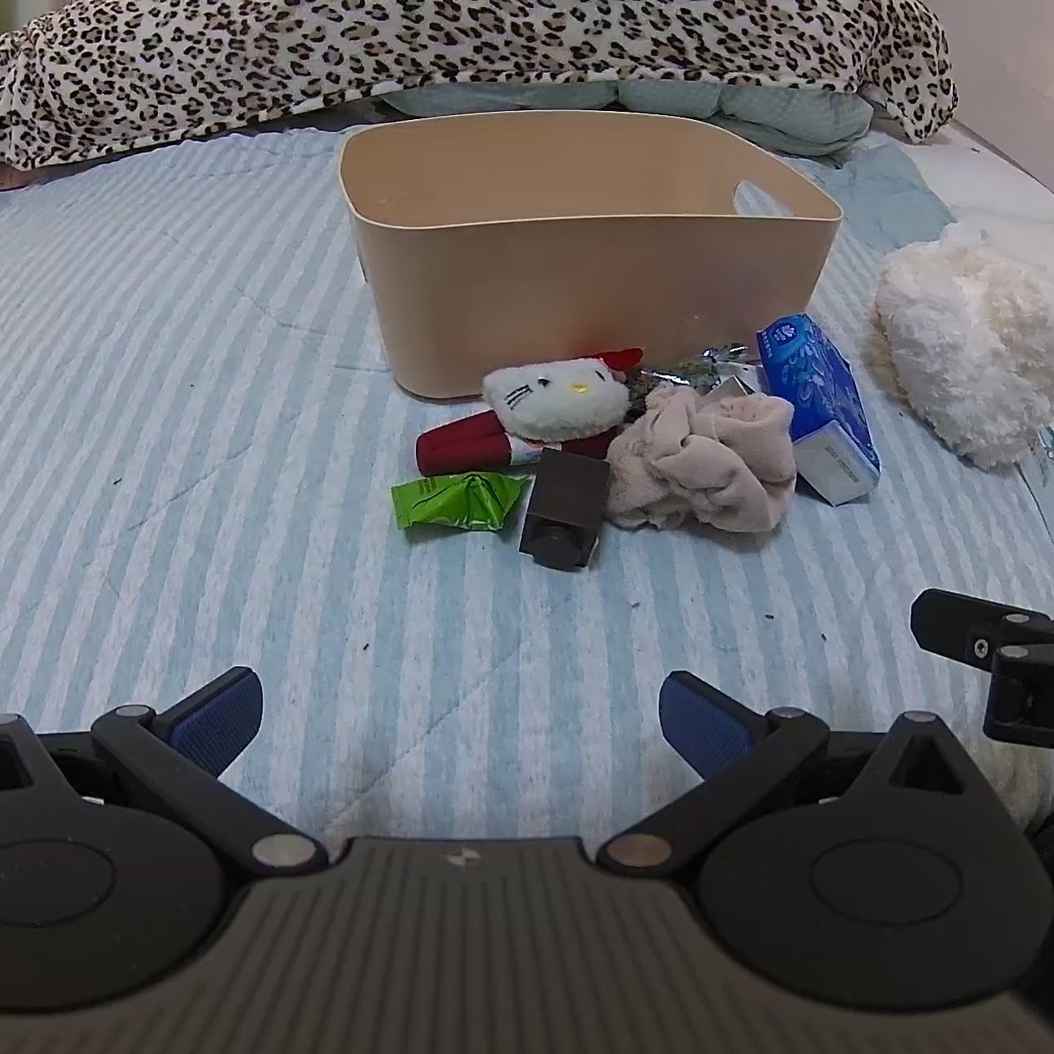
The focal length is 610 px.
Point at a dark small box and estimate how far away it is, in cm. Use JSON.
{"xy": [564, 518], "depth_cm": 25.2}
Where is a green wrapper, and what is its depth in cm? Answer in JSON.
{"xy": [455, 502], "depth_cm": 26.9}
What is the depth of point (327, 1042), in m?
0.035
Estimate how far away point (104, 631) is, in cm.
24.8
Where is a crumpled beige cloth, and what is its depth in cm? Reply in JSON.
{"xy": [700, 458], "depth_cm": 23.8}
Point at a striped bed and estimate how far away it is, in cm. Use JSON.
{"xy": [98, 390], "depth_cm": 34.4}
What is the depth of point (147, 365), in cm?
35.5
